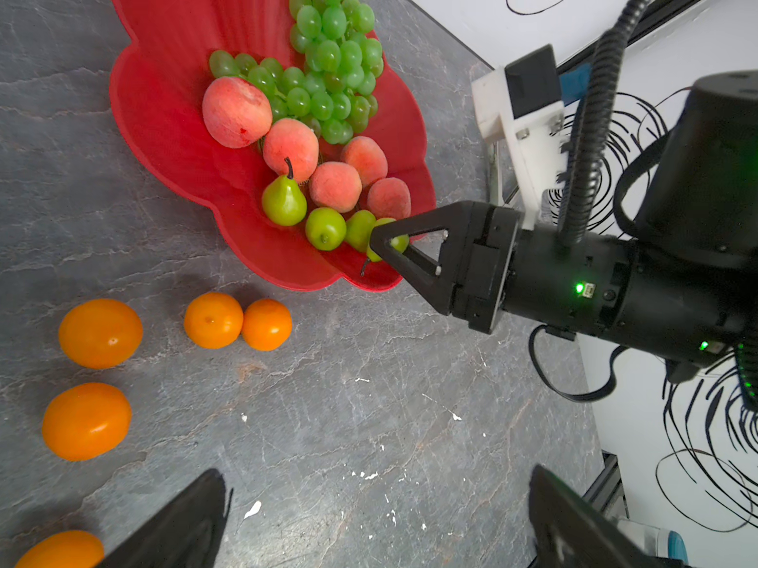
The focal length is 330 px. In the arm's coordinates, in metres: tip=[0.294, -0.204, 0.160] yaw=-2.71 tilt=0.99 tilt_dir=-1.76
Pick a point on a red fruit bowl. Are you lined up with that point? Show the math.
Red fruit bowl: pixel (159, 81)
Spot straight below the gripper: (218, 434)
Offset right in the picture ≈ -0.065 m
Offset up in the picture ≈ 0.191 m
Picture right, in the arm's axes = (cos(yaw), sin(yaw)) = (cos(-2.71), sin(-2.71)) = (-0.908, -0.418)
Picture up, in the arm's axes = (-sin(yaw), cos(yaw)) = (0.418, -0.908)
Move = offset right × picture right + offset up × picture up = -0.065 × (-0.908, -0.418) + 0.191 × (0.418, -0.908) = (0.139, -0.146) m
Goal = tip + move = (0.294, -0.204) + (0.139, -0.146) = (0.433, -0.350) m
Length of the move = √(0.139² + (-0.146)²) = 0.202 m
Lined up (within 0.02 m)? 0.202 ≥ 0.02, so no
